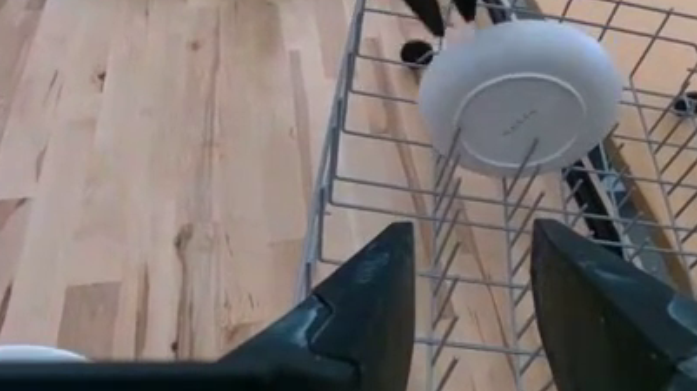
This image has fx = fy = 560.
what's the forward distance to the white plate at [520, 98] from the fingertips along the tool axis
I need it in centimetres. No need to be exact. 40
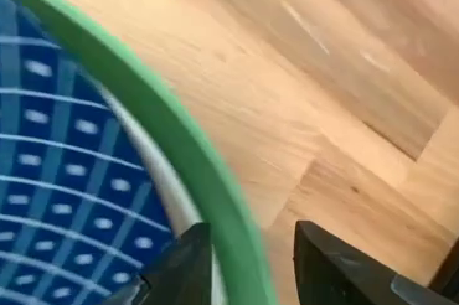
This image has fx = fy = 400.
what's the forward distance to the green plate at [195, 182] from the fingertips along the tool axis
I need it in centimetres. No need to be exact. 3
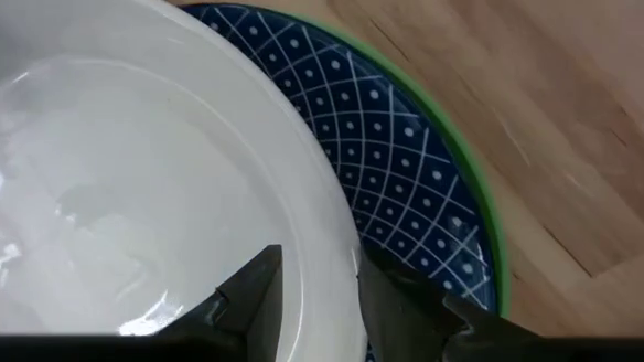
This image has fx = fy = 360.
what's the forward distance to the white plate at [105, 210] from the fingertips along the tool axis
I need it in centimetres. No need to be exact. 6
